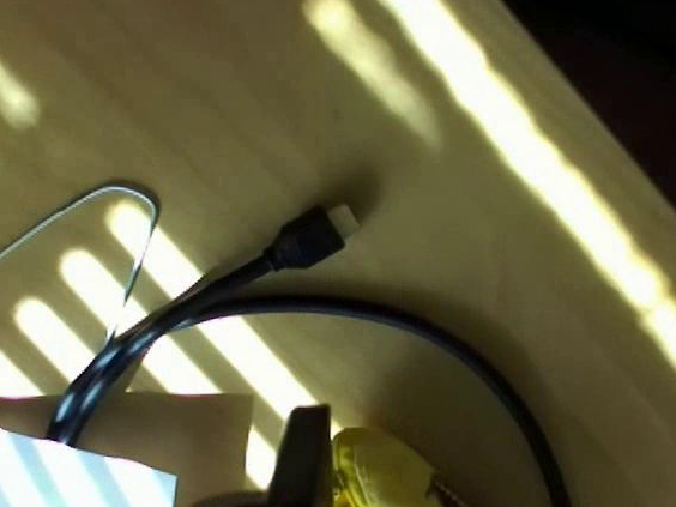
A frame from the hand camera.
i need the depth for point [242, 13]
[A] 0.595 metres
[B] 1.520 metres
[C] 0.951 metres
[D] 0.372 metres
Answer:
[D] 0.372 metres
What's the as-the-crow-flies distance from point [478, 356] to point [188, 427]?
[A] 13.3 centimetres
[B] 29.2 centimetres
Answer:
[A] 13.3 centimetres
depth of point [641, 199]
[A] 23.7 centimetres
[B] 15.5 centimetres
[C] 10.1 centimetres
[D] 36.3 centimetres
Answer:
[D] 36.3 centimetres
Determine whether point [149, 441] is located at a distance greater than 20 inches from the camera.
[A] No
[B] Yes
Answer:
[A] No
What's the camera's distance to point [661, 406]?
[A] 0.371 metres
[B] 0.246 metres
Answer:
[A] 0.371 metres
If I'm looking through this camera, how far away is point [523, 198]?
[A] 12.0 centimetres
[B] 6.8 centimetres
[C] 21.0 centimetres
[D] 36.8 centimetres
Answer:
[D] 36.8 centimetres
